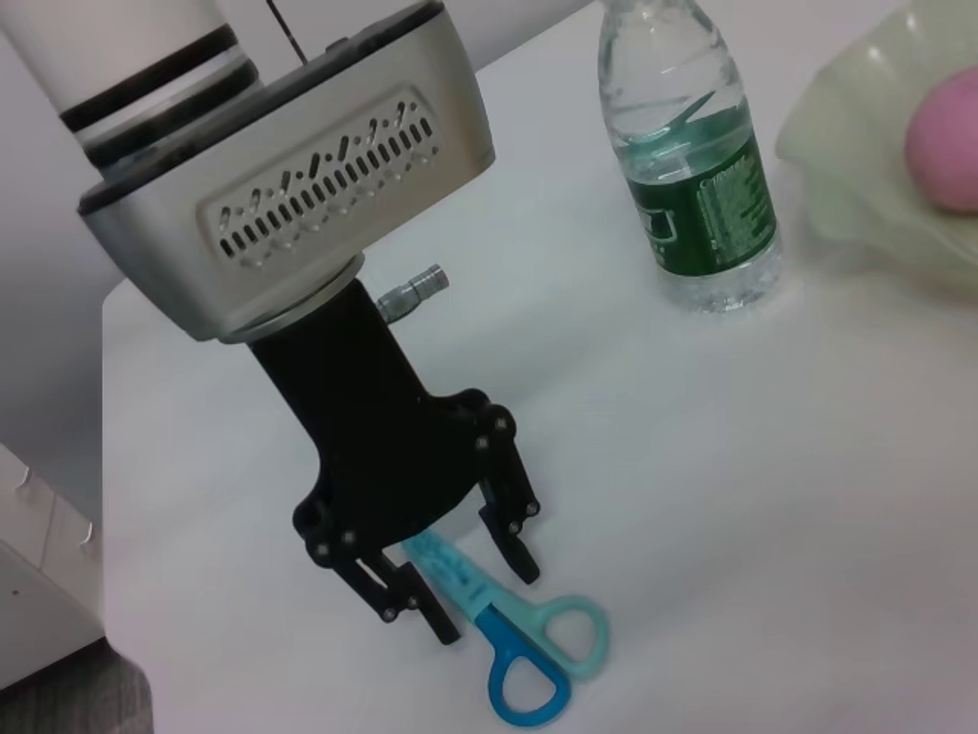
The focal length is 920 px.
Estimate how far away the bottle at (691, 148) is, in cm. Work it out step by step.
Actual span ≈ 5.7 cm
Endpoints: (621, 166), (753, 133)
Span in the image = √((753 - 621)² + (166 - 133)²) = 136 px
Distance = focal length · actual span / span in the image = 920 · 5.7 / 136 = 38.6 cm
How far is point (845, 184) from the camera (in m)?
0.434
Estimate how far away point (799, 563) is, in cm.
34.1
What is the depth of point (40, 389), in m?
0.813
